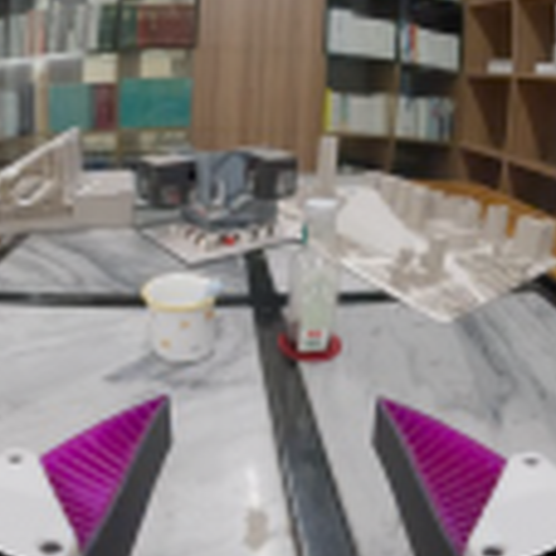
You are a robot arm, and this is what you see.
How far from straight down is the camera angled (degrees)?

~65°

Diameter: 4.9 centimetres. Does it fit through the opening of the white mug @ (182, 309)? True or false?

true

